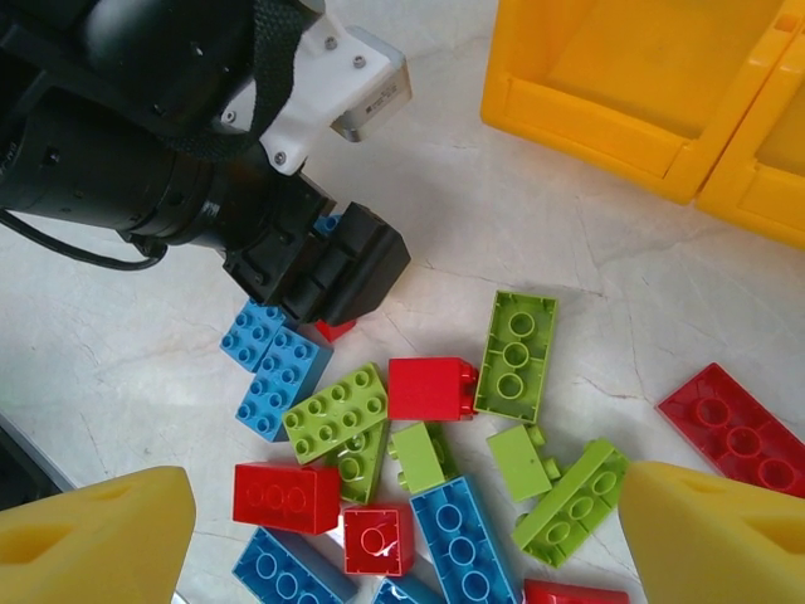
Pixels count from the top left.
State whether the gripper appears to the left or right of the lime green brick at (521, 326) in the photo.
left
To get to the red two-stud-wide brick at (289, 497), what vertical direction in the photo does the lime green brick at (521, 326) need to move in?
down
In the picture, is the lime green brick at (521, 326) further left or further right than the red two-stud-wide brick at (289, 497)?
right
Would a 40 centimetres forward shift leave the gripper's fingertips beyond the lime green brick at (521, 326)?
yes
